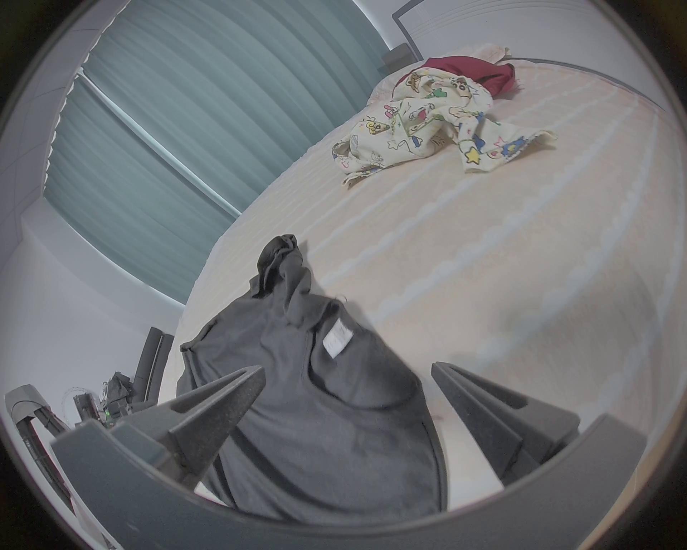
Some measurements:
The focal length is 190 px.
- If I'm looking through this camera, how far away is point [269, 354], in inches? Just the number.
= 8.7
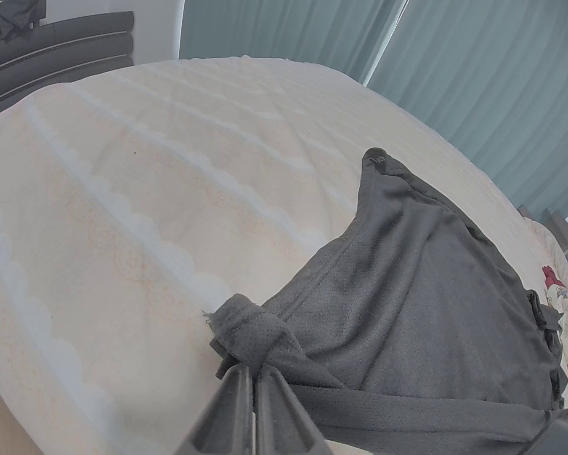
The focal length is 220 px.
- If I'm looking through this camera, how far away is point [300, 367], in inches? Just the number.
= 3.4
